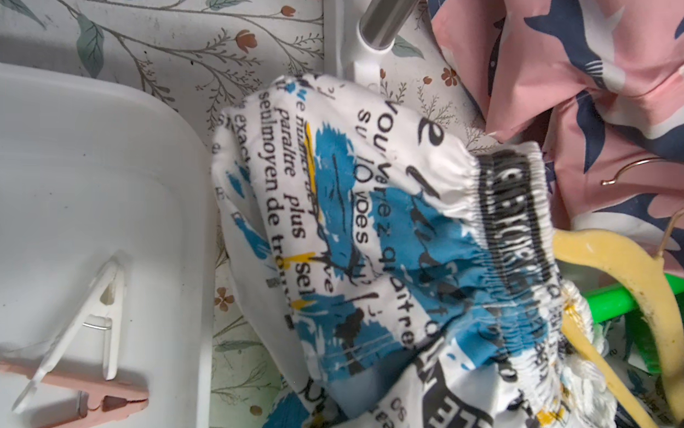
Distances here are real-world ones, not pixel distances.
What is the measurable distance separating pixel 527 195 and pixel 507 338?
53 millimetres

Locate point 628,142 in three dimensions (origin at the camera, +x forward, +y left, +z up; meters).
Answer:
(0.253, -0.183, 0.041)

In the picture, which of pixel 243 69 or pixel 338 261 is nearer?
pixel 338 261

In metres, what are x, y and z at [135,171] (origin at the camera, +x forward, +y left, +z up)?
(0.216, 0.124, 0.023)

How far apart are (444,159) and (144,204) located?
0.569 ft

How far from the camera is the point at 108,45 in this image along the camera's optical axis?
0.233m

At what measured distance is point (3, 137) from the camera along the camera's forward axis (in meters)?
0.185

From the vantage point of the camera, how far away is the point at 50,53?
220mm

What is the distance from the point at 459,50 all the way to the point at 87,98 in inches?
10.36

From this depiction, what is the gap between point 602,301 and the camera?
20.1 centimetres

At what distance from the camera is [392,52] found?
1.019 feet

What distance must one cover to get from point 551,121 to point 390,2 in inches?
6.34

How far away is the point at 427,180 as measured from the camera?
0.503 feet

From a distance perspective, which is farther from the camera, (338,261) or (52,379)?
(52,379)

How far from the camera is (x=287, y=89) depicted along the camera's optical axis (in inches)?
5.84

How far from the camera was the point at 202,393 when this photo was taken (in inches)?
6.04

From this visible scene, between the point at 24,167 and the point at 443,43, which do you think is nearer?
the point at 24,167

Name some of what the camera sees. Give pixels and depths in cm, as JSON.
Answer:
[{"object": "freed white peg", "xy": [114, 325], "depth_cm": 18.8}, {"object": "freed pink peg", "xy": [102, 389], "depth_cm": 17.9}]
